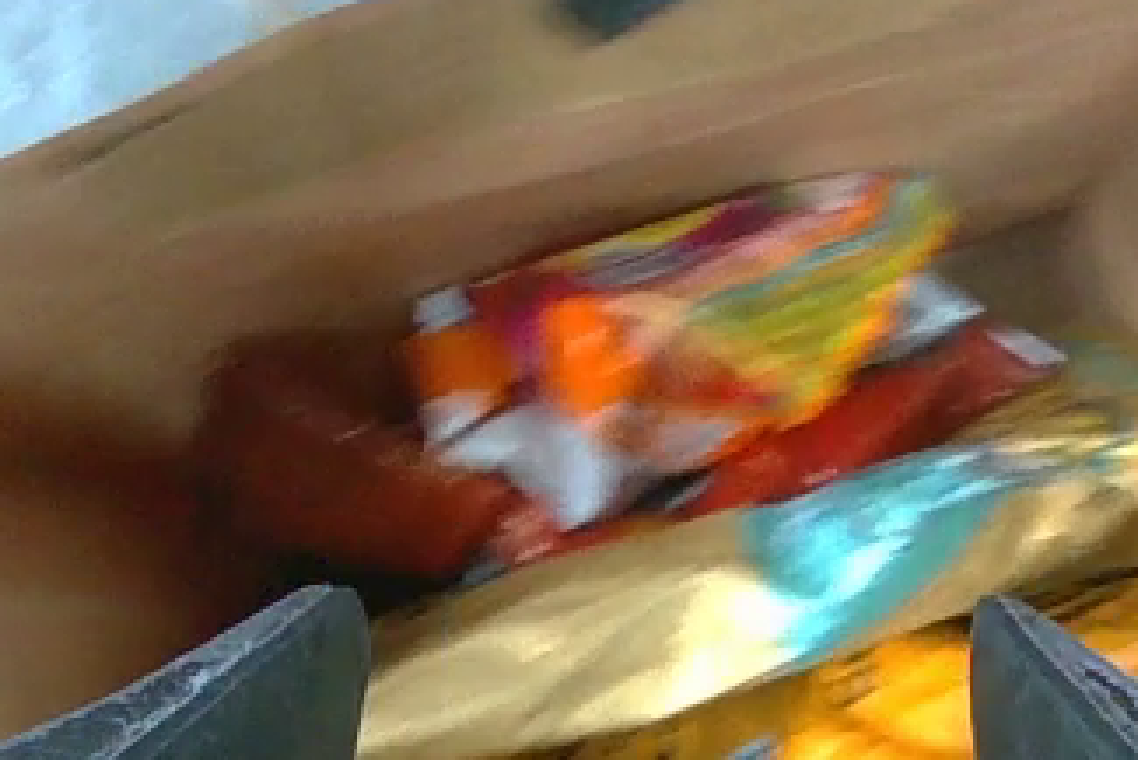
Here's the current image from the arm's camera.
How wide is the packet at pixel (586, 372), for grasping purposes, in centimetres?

Close to 5.4 centimetres.

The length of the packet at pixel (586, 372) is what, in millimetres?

About 120 millimetres.

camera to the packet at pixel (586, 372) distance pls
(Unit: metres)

Somewhere near 0.297 metres.

